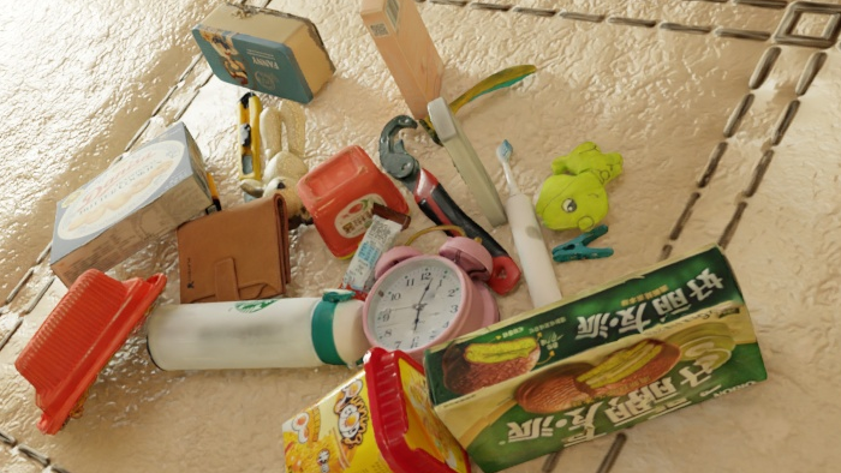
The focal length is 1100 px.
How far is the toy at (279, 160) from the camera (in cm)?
117.1
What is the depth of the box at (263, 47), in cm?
128.5
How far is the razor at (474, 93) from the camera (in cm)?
113.8
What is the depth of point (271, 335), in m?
1.004
